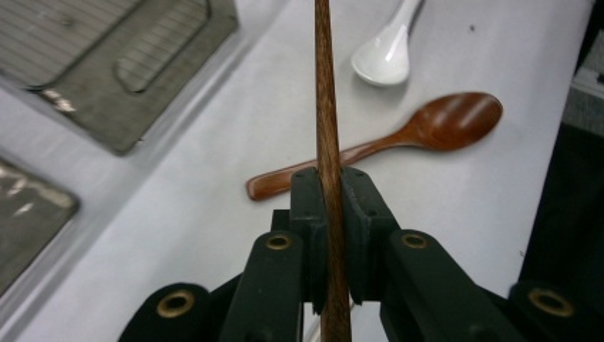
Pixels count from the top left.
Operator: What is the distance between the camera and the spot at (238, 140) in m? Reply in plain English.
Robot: Seen from the camera, the spot at (238, 140) lies at a depth of 0.221 metres.
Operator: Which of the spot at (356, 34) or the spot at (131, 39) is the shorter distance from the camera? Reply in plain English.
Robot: Of the two, the spot at (356, 34) and the spot at (131, 39), the one nearest the camera is the spot at (131, 39).
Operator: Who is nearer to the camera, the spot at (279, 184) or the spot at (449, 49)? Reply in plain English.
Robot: From the camera's viewpoint, the closer of the spot at (279, 184) and the spot at (449, 49) is the spot at (279, 184).
